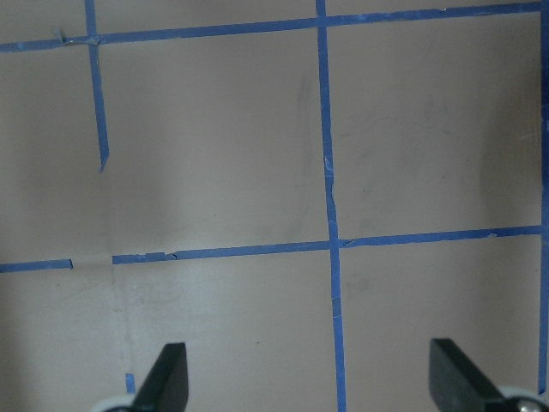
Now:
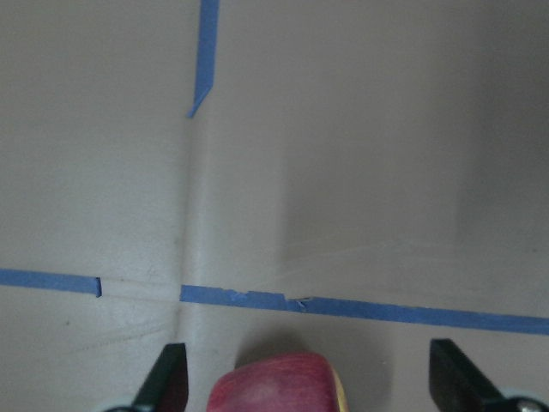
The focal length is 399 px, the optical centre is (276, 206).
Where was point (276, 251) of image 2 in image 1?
[156, 231]
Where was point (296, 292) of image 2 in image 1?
[170, 250]
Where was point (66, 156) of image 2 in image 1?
[43, 200]
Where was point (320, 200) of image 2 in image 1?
[173, 202]
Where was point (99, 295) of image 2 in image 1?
[71, 268]
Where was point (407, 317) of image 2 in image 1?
[229, 253]
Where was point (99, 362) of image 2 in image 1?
[79, 302]
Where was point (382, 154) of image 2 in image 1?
[199, 174]
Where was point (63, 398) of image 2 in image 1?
[63, 324]
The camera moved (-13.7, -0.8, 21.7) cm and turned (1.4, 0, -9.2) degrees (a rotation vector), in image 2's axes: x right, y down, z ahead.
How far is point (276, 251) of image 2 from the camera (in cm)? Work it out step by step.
Match in image 1: (156, 231)
Lens distortion: small
Without the rotation = (156, 231) rotated by (-1.4, 0, 9.2) degrees = (153, 221)
Disparity in x = 153 − 276 = -123 px
Pixels from centre = 153 − 276 = -123 px
Depth = (focal length × move right − pixels from centre × move ahead) ÷ disparity = (399 × (-13.7) − (-123) × 21.7) ÷ (-123) = (-5466.3 − (-2669.1)) ÷ (-123) = -2797.2 ÷ (-123) = 22.7 cm
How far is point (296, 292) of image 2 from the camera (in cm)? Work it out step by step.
Match in image 1: (170, 250)
Lens distortion: small
Without the rotation = (170, 250) rotated by (-1.4, 0, 9.2) degrees = (163, 242)
Disparity in x = 163 − 296 = -133 px
Pixels from centre = 163 − 276 = -113 px
Depth = (focal length × move right − pixels from centre × move ahead) ÷ disparity = (399 × (-13.7) − (-113) × 21.7) ÷ (-133) = (-5466.3 − (-2452.1)) ÷ (-133) = -3014.2 ÷ (-133) = 22.7 cm
